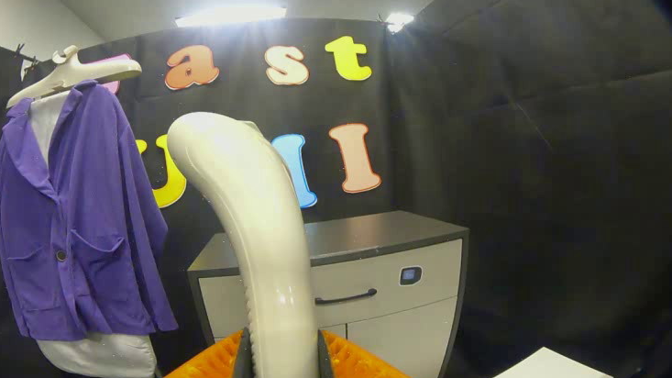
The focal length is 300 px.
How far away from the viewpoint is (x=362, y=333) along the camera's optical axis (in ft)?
1.667

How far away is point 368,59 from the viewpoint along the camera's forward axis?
120.6cm

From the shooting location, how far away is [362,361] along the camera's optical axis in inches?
4.01

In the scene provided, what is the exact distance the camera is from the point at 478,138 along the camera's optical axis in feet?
2.871

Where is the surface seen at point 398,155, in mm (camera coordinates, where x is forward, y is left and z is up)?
(1174, -251, 152)

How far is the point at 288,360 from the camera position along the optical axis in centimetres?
10.2

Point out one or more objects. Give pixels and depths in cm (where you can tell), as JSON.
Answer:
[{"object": "purple jacket", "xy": [75, 227], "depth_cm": 37.2}, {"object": "white hanger", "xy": [71, 74]}, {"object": "white padded board", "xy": [104, 354], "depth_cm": 35.4}, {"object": "cream-coloured garment steamer", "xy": [260, 256]}, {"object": "grey cabinet", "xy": [392, 283], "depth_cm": 51.7}]

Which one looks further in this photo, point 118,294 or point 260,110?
point 260,110

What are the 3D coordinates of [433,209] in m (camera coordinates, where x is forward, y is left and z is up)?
(1.090, -0.368, -0.084)

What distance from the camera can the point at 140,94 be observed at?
938 mm

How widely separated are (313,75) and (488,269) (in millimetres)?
1025

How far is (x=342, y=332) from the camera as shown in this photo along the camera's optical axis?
0.497 metres

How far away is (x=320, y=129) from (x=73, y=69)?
85.7cm

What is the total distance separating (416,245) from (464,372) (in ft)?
2.471

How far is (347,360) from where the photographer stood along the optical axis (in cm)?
10.5

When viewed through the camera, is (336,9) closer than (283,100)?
No

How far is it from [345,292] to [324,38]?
117.1 cm

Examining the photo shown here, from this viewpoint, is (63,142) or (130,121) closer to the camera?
(63,142)
